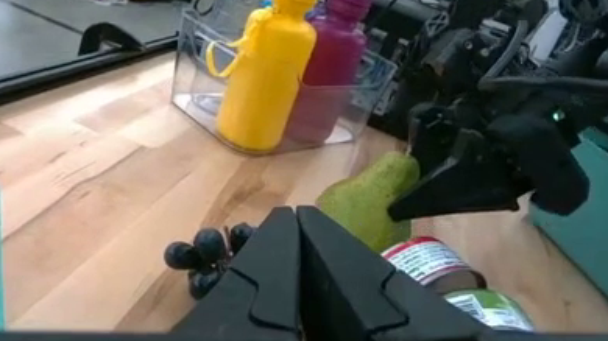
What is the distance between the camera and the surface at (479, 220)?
Around 57.9 centimeters.
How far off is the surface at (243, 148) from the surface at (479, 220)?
Close to 27.0 centimeters.
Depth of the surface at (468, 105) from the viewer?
I'd say 39.8 centimeters.
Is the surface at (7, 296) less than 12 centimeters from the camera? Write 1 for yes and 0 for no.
0
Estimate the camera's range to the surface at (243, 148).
It's about 52.5 centimeters away.
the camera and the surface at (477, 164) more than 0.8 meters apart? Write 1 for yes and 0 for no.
0
